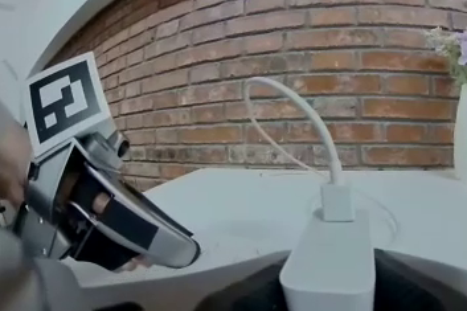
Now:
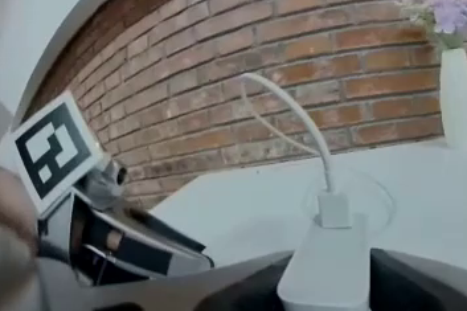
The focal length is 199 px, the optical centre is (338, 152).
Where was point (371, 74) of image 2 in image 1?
[390, 97]
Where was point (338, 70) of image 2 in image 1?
[358, 88]
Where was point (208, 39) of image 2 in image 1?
[237, 35]
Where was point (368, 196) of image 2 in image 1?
[373, 215]
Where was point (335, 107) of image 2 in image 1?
[350, 123]
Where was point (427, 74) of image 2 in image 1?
[445, 105]
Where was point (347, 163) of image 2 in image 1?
[353, 182]
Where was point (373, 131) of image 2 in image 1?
[383, 153]
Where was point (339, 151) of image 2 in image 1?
[347, 168]
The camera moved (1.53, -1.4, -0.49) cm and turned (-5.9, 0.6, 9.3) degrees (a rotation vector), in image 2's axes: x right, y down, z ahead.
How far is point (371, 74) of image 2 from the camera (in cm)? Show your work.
Same point in image 1: (390, 97)
Lens distortion: small
Without the rotation = (390, 97) rotated by (5.9, -0.6, -9.3) degrees = (378, 67)
Parallax in x = 378 − 371 = 7 px, too small to triangulate
Depth ≈ 46.8 cm
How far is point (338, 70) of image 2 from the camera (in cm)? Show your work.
Same point in image 1: (358, 88)
Lens distortion: small
Without the rotation = (358, 88) rotated by (5.9, -0.6, -9.3) degrees = (344, 62)
Parallax in y = 62 − 70 = -8 px, too small to triangulate
Depth ≈ 46.6 cm
